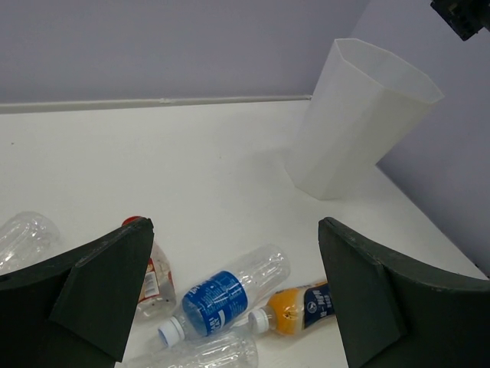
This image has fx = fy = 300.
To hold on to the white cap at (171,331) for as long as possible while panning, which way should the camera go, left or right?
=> Left
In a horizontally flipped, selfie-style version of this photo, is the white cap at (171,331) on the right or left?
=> Right
